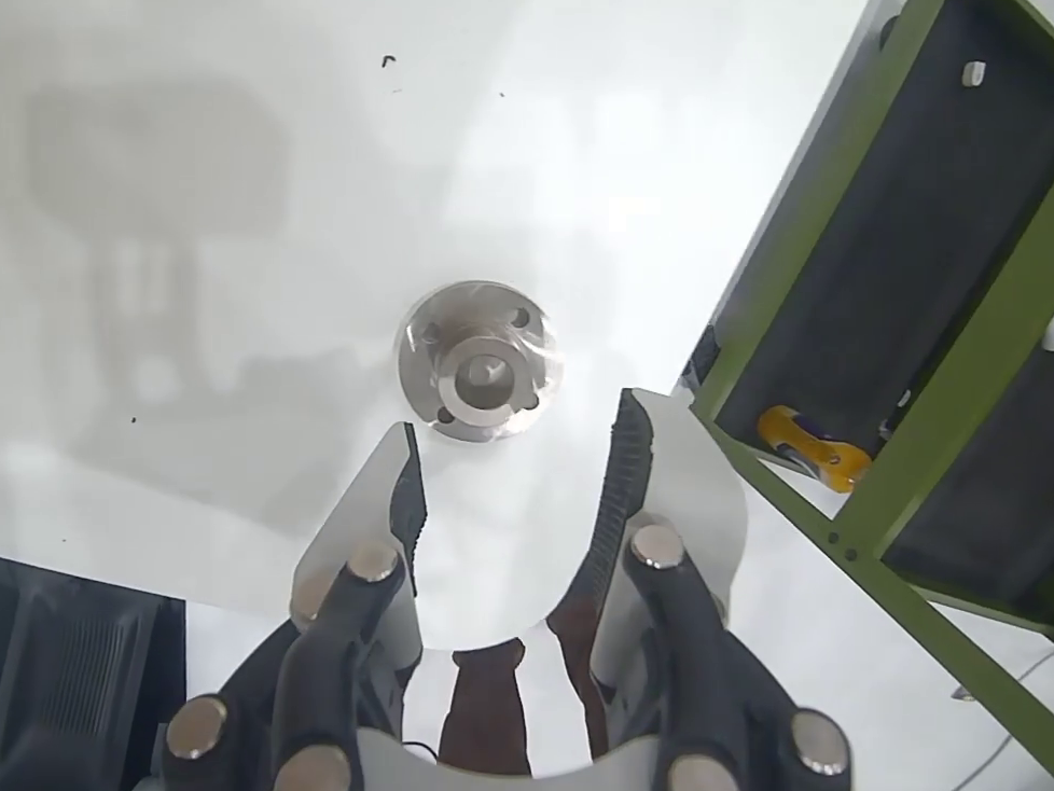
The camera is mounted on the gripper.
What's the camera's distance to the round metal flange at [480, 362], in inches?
approximately 6.9 in
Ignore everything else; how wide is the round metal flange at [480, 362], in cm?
approximately 5.4 cm
